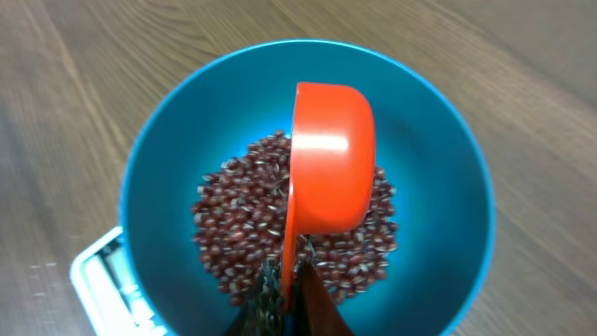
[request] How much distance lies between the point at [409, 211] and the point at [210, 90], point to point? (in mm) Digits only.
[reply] 140
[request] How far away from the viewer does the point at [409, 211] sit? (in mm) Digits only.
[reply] 187
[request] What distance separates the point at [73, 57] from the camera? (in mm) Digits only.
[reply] 306
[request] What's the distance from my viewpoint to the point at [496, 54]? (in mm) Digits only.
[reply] 315
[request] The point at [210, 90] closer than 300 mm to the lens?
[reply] yes
